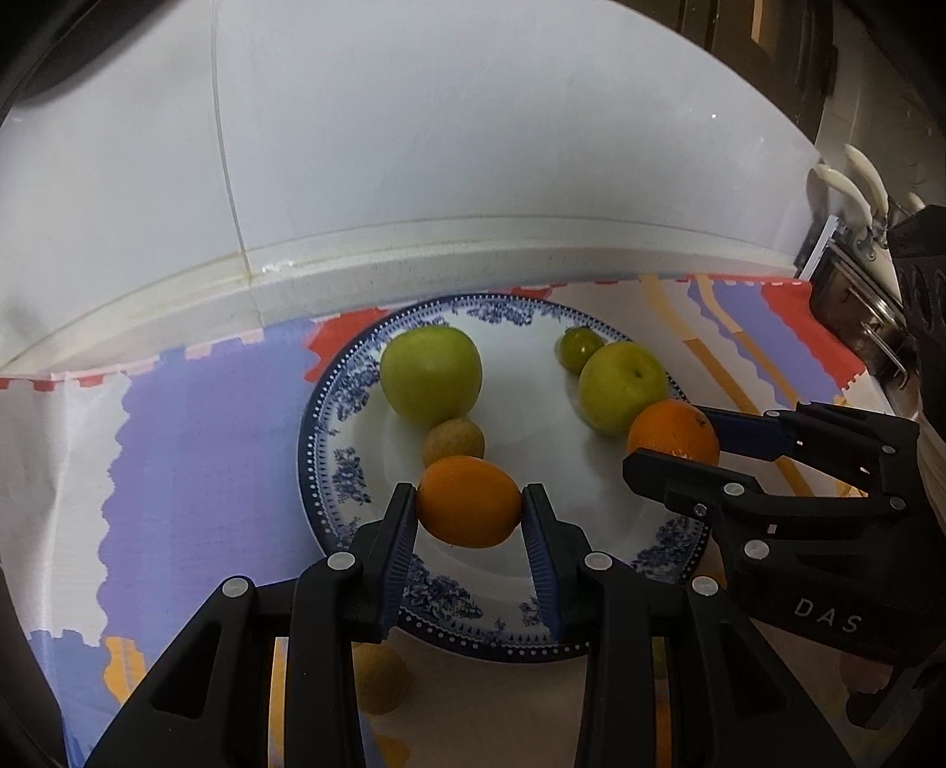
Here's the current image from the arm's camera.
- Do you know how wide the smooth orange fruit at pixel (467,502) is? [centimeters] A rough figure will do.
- 3 cm
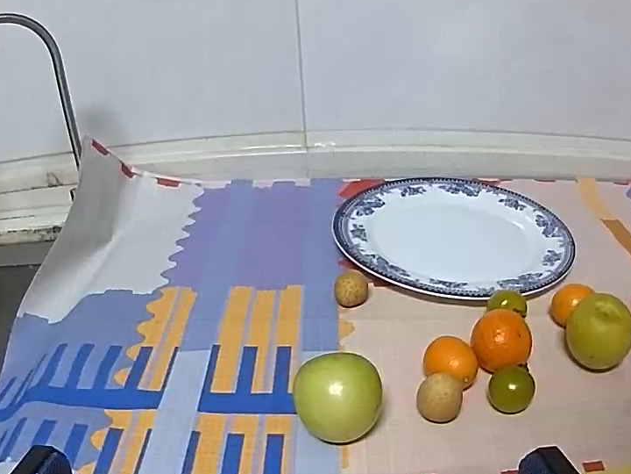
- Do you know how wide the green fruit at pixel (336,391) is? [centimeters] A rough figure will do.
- 5 cm
